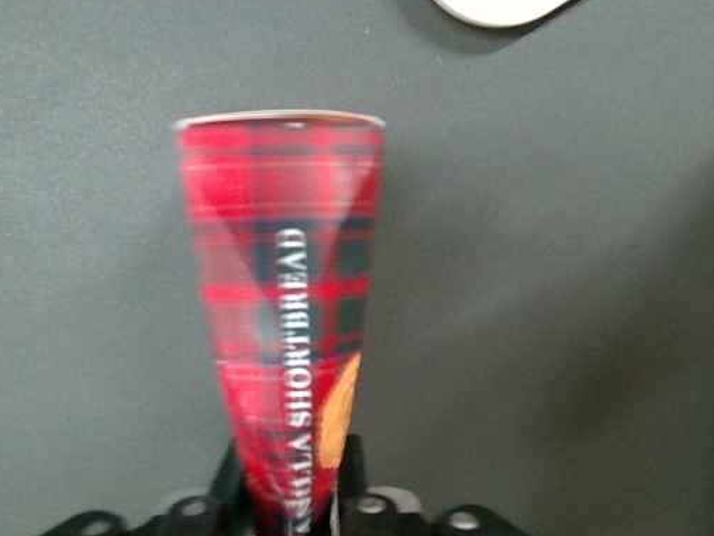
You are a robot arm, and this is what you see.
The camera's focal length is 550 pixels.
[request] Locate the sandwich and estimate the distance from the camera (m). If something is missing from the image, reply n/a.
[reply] n/a
[request] Say how far the surface at (110, 466) is from the surface at (399, 396). [m]
[reply] Approximately 0.124 meters.
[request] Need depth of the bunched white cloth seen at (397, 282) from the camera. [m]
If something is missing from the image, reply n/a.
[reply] n/a
[request] What's the z-distance of the surface at (648, 45) from the camera (m)?
[reply] Approximately 0.220 meters.
[request] Where in the image do you see the red cookie box, and how far from the camera (in m)? If something is missing from the image, reply n/a.
[reply] (285, 321), 0.129 meters
